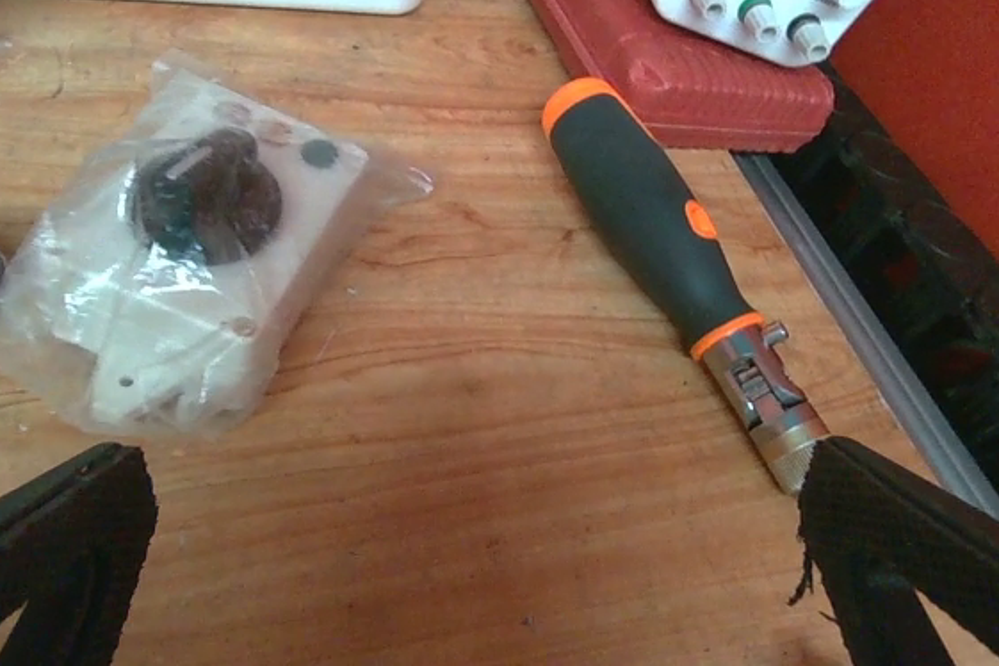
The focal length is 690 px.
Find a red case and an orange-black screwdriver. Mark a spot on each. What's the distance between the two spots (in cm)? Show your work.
Red case: pixel (698, 91), depth: about 29.1 cm
Orange-black screwdriver: pixel (647, 216), depth: about 24.4 cm
Difference in the image plane: about 6.4 cm
Depth difference = 29.1 - 24.4 = 4.7 cm
Distance = sqrt(difference in the image plane^2 + depth difference^2) = sqrt(6.4^2 + 4.7^2) = 7.9 cm
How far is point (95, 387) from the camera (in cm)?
17.0
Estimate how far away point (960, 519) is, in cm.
6.7
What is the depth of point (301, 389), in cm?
20.2
